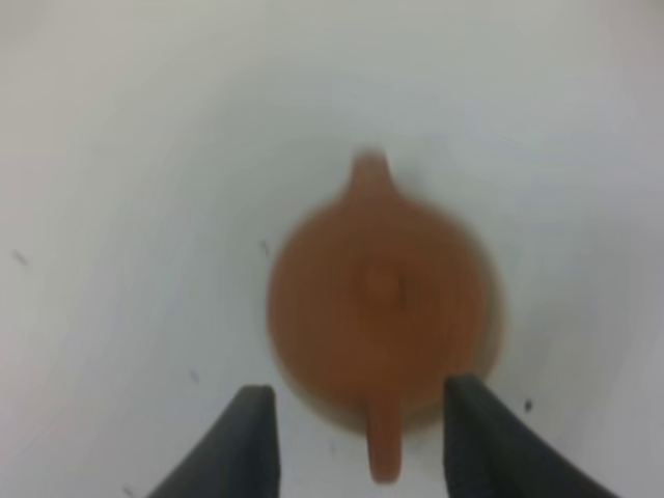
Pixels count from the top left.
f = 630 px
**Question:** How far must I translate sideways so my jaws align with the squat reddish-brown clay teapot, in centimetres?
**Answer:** 2.0 centimetres right

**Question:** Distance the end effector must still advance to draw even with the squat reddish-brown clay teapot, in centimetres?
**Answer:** 13.9 centimetres

